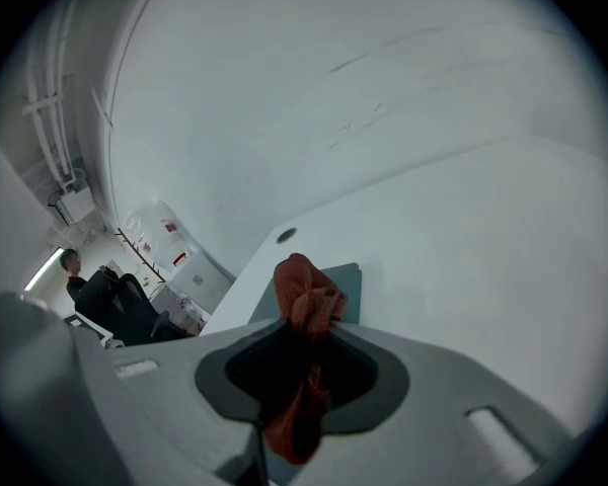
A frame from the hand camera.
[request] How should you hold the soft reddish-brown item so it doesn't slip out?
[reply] Pinch a thick fold firmly
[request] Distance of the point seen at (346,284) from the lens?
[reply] 174 millimetres
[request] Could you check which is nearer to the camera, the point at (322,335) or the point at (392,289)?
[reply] The point at (322,335)
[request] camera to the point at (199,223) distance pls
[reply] 808 millimetres
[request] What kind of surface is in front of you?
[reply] It is a plain, smooth white tabletop next to a white wall.
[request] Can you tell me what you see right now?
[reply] I see a crumpled reddish-brown cloth at my gripper, a flat grey-green item on a white table behind it, and a person near a black office chair in the background.
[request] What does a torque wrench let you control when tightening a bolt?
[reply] How much turning force is applied
